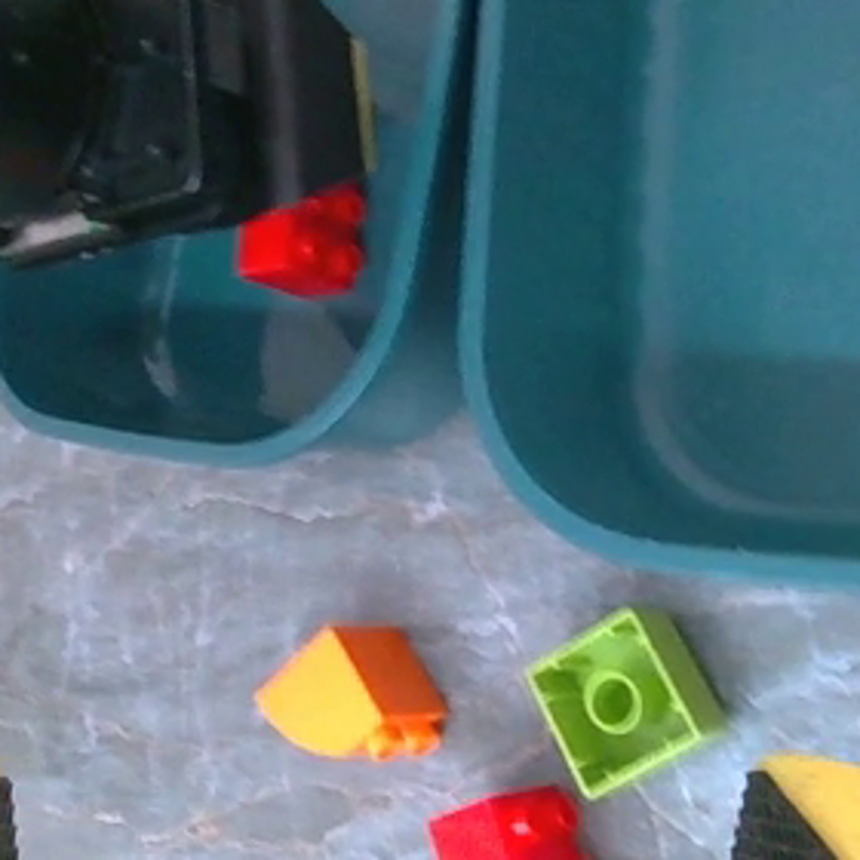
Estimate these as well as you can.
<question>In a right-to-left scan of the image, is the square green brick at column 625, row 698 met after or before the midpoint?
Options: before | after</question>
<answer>before</answer>
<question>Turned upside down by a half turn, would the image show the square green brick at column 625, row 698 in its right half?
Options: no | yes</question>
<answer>no</answer>
